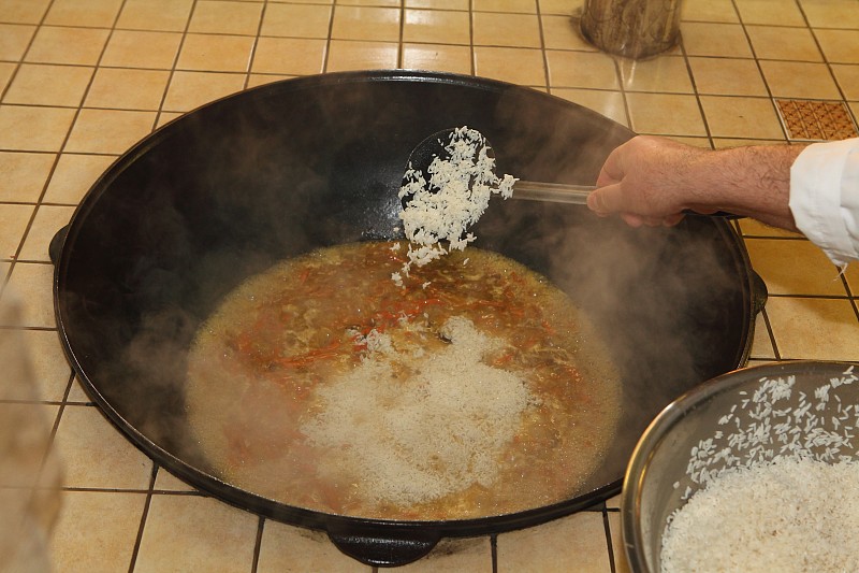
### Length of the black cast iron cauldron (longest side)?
approx. 2.4ft

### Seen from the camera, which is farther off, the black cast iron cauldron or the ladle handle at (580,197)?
the black cast iron cauldron

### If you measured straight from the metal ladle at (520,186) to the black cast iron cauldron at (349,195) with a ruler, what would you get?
approx. 0.8ft

